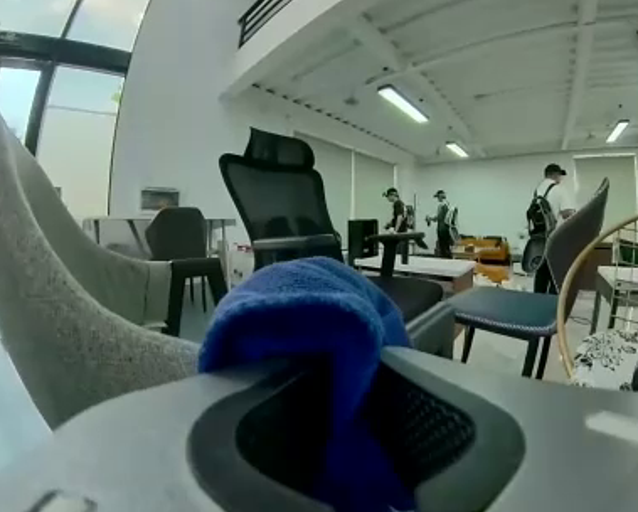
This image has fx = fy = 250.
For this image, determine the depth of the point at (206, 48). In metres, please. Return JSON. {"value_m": 2.471}
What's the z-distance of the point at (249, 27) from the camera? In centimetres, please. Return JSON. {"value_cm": 250.4}
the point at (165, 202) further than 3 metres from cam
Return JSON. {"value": false}
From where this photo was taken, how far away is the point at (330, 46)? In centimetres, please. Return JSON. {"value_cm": 211.8}
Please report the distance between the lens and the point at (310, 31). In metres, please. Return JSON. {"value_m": 1.647}
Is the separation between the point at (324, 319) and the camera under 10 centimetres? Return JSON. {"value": true}
